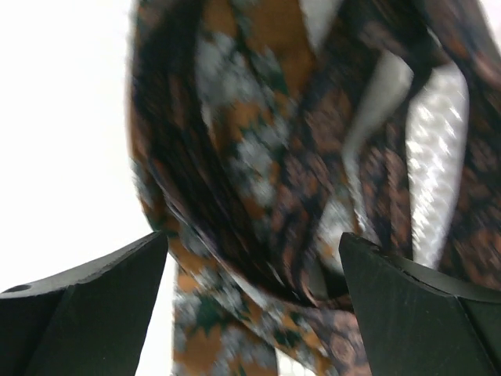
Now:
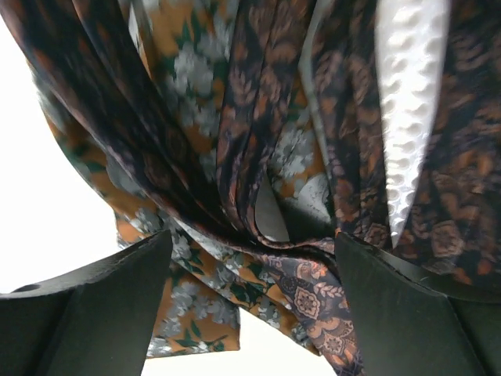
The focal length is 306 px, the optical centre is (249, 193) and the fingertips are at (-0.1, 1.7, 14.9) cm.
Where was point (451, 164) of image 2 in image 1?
[470, 237]
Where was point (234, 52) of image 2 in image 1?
[291, 144]
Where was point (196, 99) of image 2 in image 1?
[254, 175]
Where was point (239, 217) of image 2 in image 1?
[289, 276]
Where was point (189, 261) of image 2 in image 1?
[239, 309]
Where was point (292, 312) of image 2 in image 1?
[325, 355]
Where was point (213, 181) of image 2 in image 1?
[264, 242]
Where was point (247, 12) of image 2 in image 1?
[304, 115]
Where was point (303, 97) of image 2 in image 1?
[344, 177]
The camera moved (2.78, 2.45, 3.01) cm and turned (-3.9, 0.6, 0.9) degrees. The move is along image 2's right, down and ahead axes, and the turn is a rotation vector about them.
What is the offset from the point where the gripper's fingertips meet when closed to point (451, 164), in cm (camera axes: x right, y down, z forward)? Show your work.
Match in image 1: (470, 237)
Lens distortion: small
Corrected for the turn = (470, 237) rotated by (3.9, -0.6, -0.9) degrees = (464, 212)
Shift in y = 212 - 164 = 48 px
Pixels from centre = 212 - 193 = 19 px
Depth = (focal length × move down - pixels from centre × move ahead) / shift = (306 × 2.45 - 19 × 3.01) / 48 = (749.7 - 57.19) / 48 = 692.51 / 48 = 14.4 cm
Right of the camera ≈ 9.7 cm
Down from the camera ≈ -1.4 cm
Offset = (right, down, depth) - fingertips = (9.7, -1.4, 14.4) - (-0.1, 1.7, 14.9) = (9.8, -3.1, -0.5) cm
Between the fingers? no
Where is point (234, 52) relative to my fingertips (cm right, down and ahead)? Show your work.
Match in image 1: (291, 144)
Lens distortion: small
Corrected for the turn = (291, 144) rotated by (3.9, -0.6, -0.9) degrees = (287, 122)
Shift in y = 122 - 52 = 70 px
Pixels from centre = 122 - 193 = -71 px
Depth = (focal length × move down - pixels from centre × move ahead) / shift = (306 × 2.45 - (-71) × 3.01) / 70 = (749.7 - (-213.71)) / 70 = 963.41 / 70 = 13.8 cm
Right of the camera = (x - centre x) × depth / focal length = (234 - 249) × 13.8 / 306 = -0.7 cm
Down from the camera = (y - centre y) × depth / focal length = (52 - 193) × 13.8 / 306 = -6.4 cm
Offset = (right, down, depth) - fingertips = (-0.7, -6.4, 13.8) - (-0.1, 1.7, 14.9) = (-0.6, -8.1, -1.1) cm
Between the fingers? no
